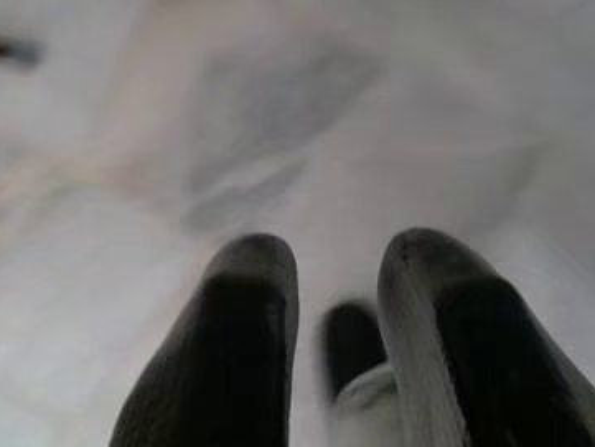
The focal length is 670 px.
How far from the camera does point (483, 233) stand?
2.161ft

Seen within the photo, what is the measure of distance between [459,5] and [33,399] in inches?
23.54

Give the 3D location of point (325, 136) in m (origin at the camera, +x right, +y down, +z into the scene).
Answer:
(0.028, -0.086, 0.668)

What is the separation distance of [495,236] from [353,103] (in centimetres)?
19.3

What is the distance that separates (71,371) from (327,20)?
0.443 metres

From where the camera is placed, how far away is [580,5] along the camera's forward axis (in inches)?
29.76

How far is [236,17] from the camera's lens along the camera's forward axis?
2.402 feet

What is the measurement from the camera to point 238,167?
2.179 feet

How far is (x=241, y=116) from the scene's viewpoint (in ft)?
2.252

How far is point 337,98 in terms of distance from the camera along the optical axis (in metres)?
0.685

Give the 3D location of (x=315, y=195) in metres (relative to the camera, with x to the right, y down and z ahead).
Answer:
(0.018, -0.026, 0.647)

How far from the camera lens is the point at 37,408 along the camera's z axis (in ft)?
2.123

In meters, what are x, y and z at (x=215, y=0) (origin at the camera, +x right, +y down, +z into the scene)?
(-0.091, -0.246, 0.741)

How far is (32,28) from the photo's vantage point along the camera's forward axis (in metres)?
0.748

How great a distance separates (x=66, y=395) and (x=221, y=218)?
0.735 feet

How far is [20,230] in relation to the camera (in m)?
0.690

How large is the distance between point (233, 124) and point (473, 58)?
0.881ft
